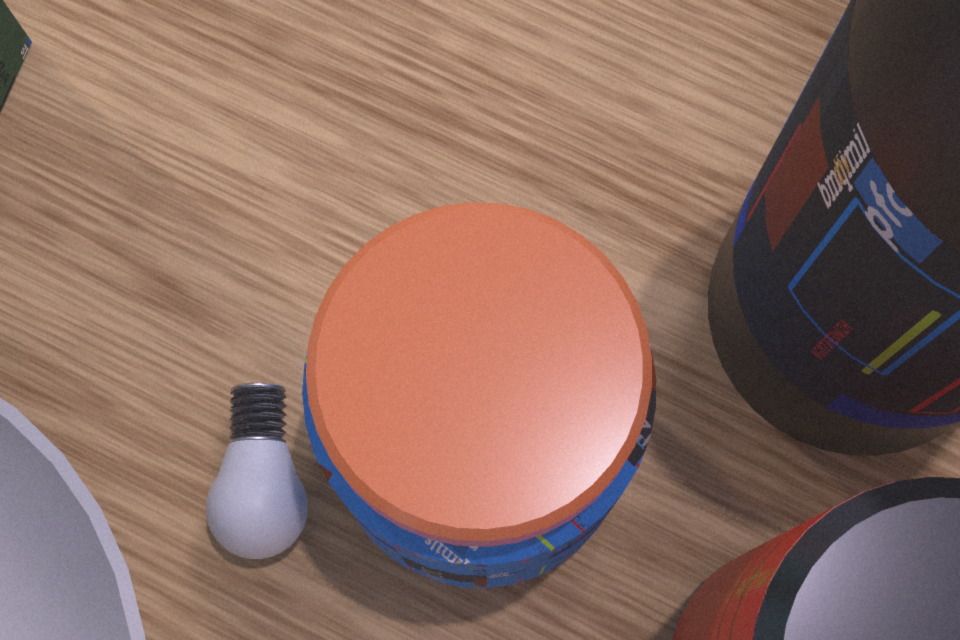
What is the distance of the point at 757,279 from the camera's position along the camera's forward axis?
1.030 feet

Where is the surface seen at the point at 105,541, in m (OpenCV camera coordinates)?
(-0.080, 0.047, 0.315)

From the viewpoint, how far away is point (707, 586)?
1.103ft

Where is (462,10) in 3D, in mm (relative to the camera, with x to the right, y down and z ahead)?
(-5, -83, 397)

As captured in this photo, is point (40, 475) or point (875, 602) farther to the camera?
point (40, 475)

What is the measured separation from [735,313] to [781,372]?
0.019 m

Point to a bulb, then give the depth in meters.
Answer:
[257, 478], 0.343 meters

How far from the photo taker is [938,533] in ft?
0.791

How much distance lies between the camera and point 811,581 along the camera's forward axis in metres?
0.239

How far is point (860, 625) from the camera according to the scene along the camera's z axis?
0.238m

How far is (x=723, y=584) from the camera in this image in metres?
0.306

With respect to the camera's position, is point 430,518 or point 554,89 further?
point 554,89

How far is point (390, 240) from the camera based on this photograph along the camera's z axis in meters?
0.282

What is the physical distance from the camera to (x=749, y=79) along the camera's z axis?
15.42 inches

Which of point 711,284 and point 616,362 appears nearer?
point 616,362

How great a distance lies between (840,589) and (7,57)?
257mm

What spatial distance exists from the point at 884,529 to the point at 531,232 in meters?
0.086

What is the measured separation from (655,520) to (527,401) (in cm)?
10.2
